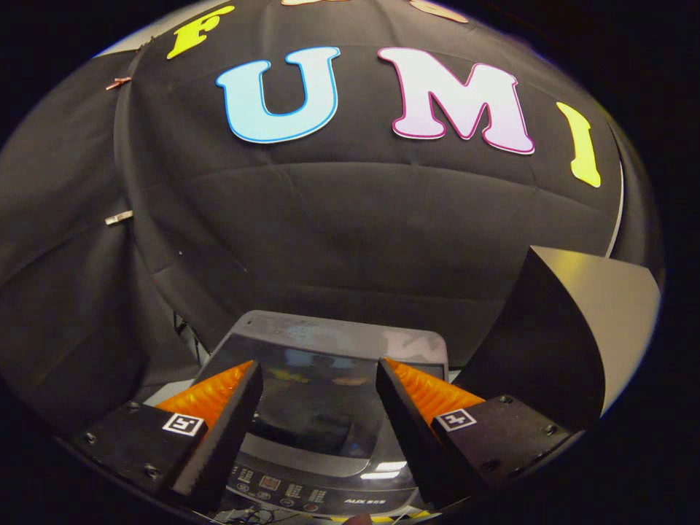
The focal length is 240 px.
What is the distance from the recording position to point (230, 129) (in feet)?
1.47

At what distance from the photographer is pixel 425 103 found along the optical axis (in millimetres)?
357

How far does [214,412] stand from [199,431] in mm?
24

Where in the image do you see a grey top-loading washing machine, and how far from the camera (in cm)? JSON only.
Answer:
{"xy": [328, 343], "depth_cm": 39.5}

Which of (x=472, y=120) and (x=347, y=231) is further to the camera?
(x=347, y=231)

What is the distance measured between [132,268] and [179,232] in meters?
0.37

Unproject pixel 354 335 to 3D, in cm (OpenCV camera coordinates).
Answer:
(1.0, 14.9, 41.3)

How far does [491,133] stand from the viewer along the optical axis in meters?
0.36

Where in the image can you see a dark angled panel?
(547, 343)

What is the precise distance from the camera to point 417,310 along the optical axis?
2.073ft

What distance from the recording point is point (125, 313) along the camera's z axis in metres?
0.66

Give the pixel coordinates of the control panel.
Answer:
(292, 492)

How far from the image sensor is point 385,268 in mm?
579

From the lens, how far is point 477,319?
610 mm

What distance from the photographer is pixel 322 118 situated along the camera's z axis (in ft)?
1.35

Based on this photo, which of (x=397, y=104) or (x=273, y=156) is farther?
(x=273, y=156)

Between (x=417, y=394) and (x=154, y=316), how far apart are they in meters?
1.22

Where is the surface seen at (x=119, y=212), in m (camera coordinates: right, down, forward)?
(-0.900, -0.250, 0.597)

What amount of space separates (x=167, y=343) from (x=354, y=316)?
1.00 m

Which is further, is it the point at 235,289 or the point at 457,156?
the point at 235,289
